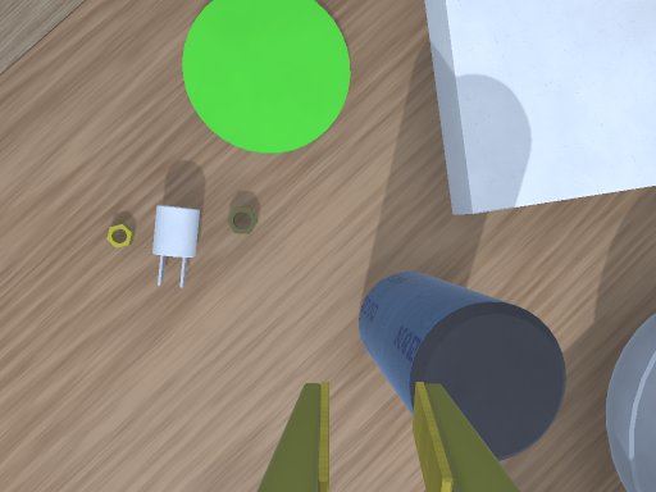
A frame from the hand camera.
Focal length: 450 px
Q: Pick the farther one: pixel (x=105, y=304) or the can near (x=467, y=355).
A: Pixel (x=105, y=304)
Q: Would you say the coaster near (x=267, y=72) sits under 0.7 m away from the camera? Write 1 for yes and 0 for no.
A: 1
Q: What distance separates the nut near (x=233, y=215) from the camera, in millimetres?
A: 276 mm
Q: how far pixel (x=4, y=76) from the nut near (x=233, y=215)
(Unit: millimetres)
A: 155 mm
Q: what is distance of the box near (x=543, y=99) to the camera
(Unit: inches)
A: 10.6 in
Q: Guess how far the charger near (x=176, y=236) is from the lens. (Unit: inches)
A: 10.2 in
